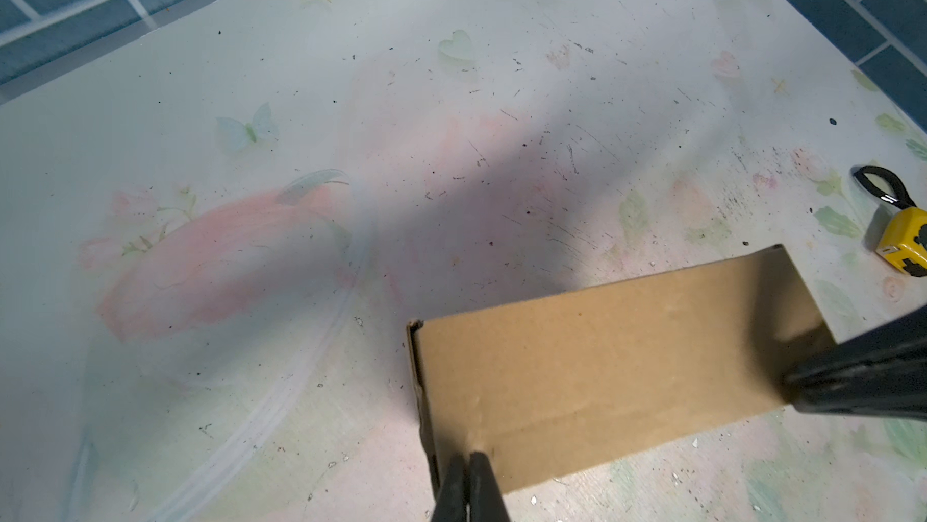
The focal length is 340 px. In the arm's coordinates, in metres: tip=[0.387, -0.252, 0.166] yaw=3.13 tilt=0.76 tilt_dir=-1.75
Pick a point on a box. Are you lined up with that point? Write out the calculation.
Box: at (566, 381)
Spot straight below the gripper: (425, 413)
Gap right in the picture ≈ 0.033 m
Gap up in the picture ≈ 0.021 m
Picture right, in the arm's axes = (cos(yaw), sin(yaw)) = (cos(3.13), sin(3.13)) = (-1.000, 0.012)
Picture up, in the arm's axes = (-sin(yaw), cos(yaw)) = (-0.012, -1.000)
Move = gap right * picture right + gap up * picture up = 0.033 * (-1.000, 0.012) + 0.021 * (-0.012, -1.000) = (-0.033, -0.021) m
New position = tip + move = (0.387, -0.252) + (-0.033, -0.021) = (0.354, -0.273) m
Length of the move = sqrt((-0.033)^2 + (-0.021)^2) = 0.039 m
Lined up (within 0.02 m)? 0.039 >= 0.02, so no
